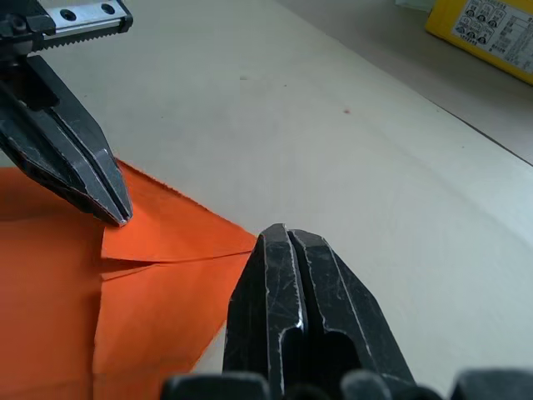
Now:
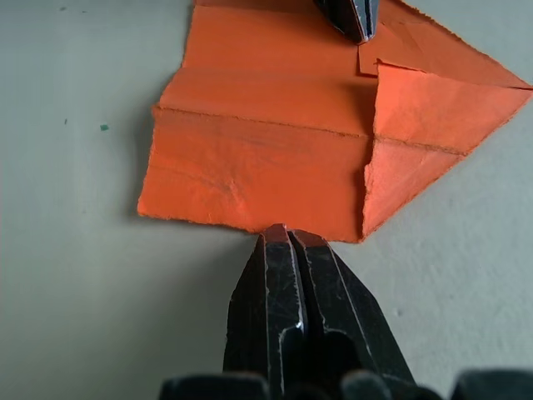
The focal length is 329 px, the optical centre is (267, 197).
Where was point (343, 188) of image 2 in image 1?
out of view
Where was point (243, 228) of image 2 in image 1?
out of view
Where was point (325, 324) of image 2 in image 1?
on the gripper
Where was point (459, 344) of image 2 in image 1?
out of view
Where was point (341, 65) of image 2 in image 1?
[77, 274]
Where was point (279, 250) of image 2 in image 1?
on the gripper
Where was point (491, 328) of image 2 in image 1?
out of view
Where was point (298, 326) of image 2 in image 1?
on the gripper
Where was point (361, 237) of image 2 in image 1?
out of view
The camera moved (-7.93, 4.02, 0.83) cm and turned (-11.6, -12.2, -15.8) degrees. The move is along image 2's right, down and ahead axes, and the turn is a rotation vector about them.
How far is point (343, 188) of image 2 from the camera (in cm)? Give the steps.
In image 1: out of view, so can't triangulate
Depth by eye ≈ 10.9 cm
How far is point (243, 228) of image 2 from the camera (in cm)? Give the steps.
In image 1: out of view, so can't triangulate
Depth by eye ≈ 10.6 cm
